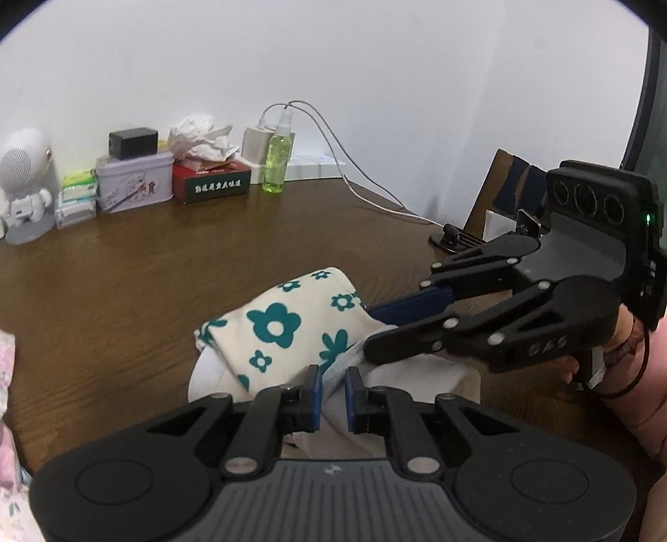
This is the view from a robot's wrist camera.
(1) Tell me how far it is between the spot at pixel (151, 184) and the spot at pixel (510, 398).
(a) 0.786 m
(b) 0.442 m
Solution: (b)
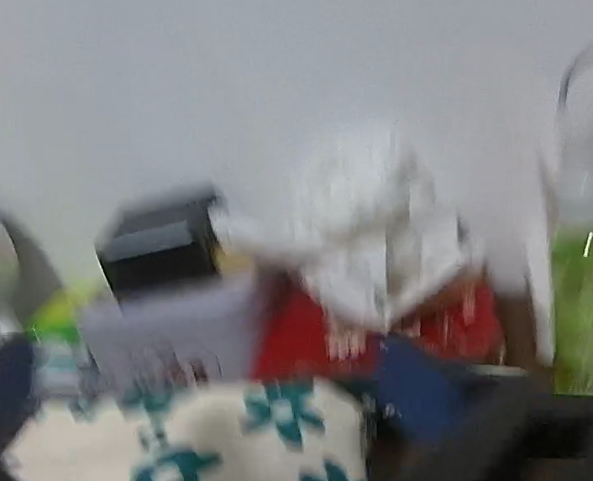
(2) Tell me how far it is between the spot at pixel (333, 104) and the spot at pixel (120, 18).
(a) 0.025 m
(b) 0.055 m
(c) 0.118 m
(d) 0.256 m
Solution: (c)
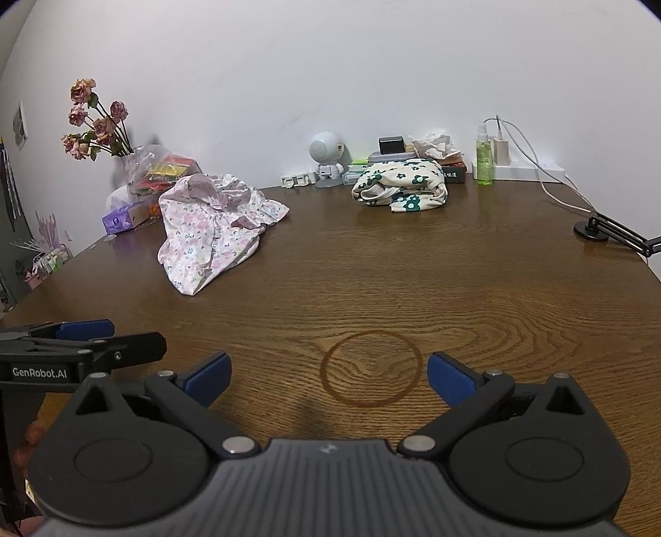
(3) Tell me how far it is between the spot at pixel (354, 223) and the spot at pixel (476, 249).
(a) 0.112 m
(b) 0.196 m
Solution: (b)
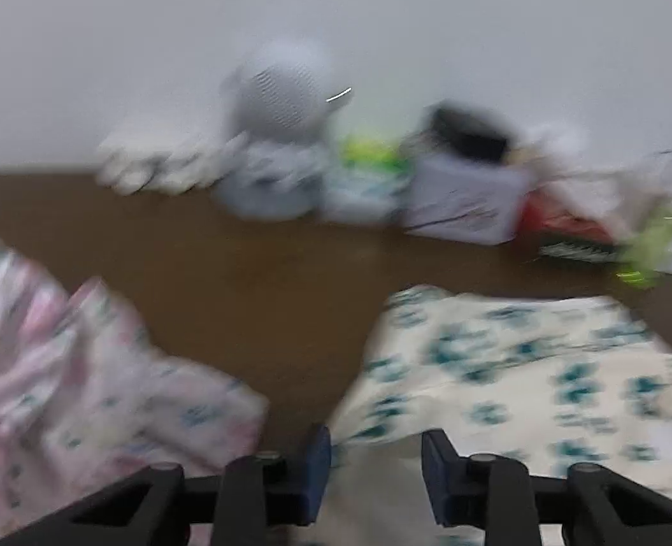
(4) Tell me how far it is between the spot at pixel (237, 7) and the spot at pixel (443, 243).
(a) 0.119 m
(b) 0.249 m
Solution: (b)
